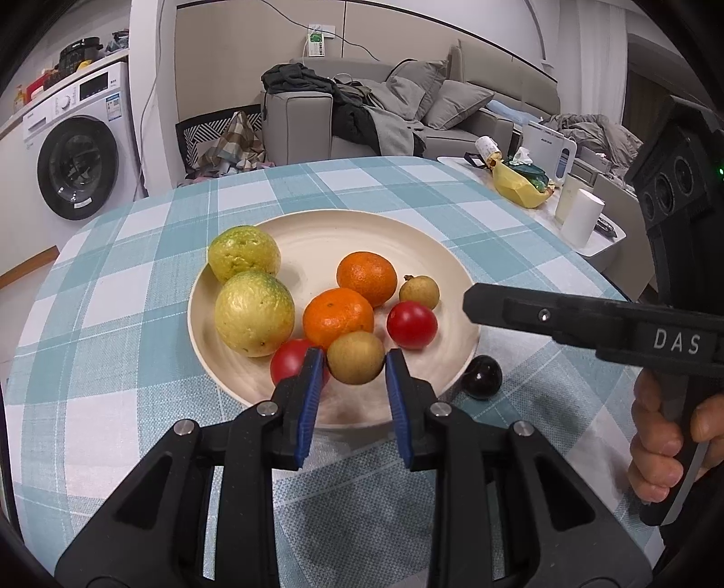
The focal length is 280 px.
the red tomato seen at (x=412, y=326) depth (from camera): 17.6 centimeters
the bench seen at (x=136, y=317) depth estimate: 20.0 centimeters
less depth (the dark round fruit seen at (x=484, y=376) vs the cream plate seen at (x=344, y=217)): The dark round fruit
